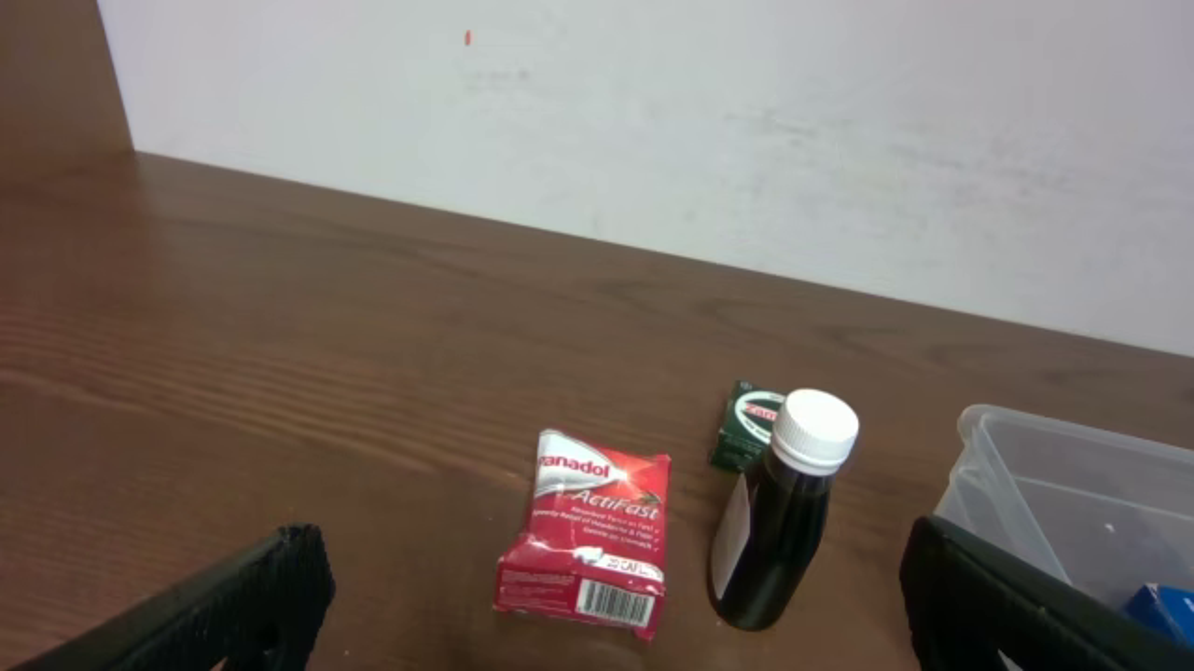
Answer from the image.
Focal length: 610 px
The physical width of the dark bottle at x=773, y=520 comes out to 4.0 cm.
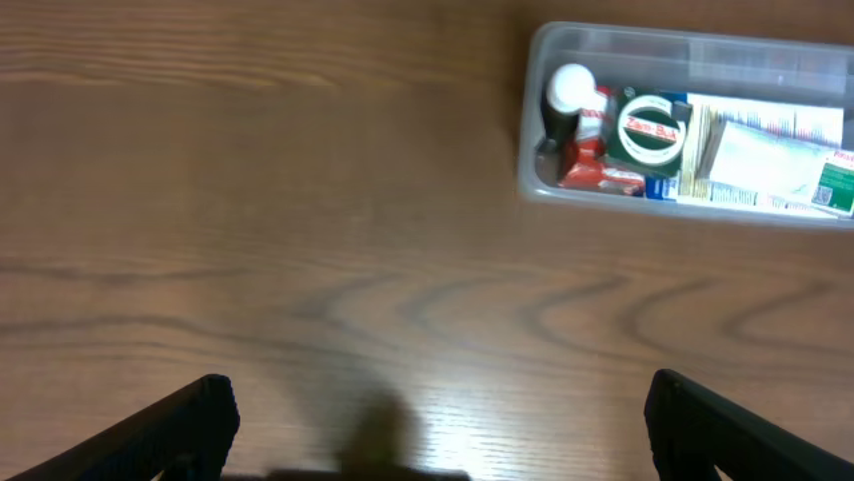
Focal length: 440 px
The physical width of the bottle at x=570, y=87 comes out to 3.0 cm.
